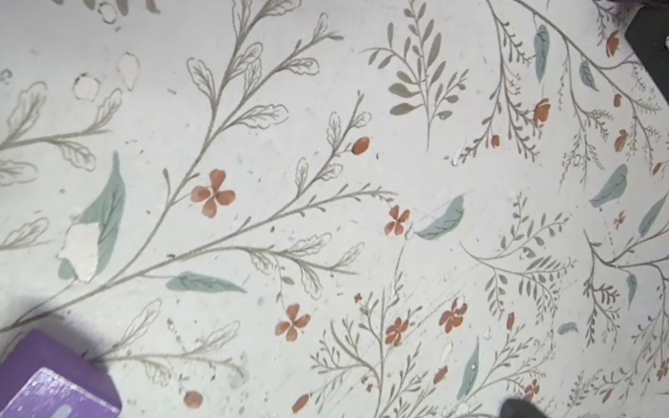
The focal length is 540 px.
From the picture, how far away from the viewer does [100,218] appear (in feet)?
0.463

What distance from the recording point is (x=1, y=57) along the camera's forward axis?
11.1cm

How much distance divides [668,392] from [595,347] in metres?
0.155

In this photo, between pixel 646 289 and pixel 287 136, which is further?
pixel 646 289

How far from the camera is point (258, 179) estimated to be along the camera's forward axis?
16.9 cm

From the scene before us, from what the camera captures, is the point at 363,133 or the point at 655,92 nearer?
the point at 363,133

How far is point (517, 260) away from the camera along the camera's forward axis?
280 millimetres

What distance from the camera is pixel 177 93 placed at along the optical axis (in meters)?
0.141

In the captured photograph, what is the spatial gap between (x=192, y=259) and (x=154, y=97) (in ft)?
0.166

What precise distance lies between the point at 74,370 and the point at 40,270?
27mm

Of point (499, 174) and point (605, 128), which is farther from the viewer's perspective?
point (605, 128)

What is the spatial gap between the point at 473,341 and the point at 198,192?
0.572 feet

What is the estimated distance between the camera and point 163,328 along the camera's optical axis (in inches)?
6.60

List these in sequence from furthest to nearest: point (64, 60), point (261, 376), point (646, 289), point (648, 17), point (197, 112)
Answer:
point (646, 289) → point (648, 17) → point (261, 376) → point (197, 112) → point (64, 60)

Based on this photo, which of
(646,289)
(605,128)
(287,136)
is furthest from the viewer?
(646,289)

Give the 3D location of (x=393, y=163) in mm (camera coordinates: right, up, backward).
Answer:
(20, 17, -204)

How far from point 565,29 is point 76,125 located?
0.673 ft

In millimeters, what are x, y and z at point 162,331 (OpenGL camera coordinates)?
(-55, -35, -168)

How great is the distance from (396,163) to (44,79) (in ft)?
0.417

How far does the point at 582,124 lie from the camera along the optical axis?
0.899 feet

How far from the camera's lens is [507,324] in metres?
0.295

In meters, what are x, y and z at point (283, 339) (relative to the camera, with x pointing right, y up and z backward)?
(-0.020, -0.043, -0.201)

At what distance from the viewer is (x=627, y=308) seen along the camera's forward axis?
14.93 inches
